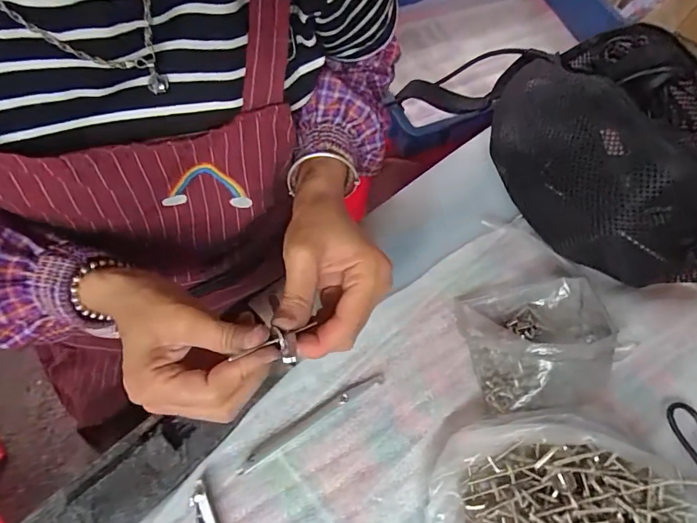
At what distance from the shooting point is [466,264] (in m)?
0.410

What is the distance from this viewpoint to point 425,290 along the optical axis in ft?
1.299

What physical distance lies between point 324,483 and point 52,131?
0.292m

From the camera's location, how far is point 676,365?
37.0cm

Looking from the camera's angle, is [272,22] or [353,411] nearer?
[272,22]

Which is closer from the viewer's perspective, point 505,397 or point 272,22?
point 272,22

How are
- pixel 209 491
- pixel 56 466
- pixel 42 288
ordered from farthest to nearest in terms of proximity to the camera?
pixel 56 466
pixel 209 491
pixel 42 288

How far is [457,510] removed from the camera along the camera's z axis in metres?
0.303

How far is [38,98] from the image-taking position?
23.7 cm

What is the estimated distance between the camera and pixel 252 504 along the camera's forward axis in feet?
1.044

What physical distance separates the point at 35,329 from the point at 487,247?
1.204ft

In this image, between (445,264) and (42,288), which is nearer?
(42,288)

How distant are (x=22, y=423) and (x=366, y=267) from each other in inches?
36.91

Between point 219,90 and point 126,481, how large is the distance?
26.8cm

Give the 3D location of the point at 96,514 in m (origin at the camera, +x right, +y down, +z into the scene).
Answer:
(-0.168, 0.169, 0.296)

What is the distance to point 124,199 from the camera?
0.305 m

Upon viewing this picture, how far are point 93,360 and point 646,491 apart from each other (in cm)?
50.4

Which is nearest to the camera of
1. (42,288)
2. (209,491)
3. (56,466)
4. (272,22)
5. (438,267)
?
(272,22)

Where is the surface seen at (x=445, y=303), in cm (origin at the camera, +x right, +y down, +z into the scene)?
(8.6, 3.7, 39.1)

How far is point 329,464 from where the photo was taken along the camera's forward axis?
0.332 m

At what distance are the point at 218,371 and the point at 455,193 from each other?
28.3cm

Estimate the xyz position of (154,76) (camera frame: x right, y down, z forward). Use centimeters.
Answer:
(-11.2, -10.7, 25.6)

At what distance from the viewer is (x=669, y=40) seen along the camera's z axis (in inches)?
14.97
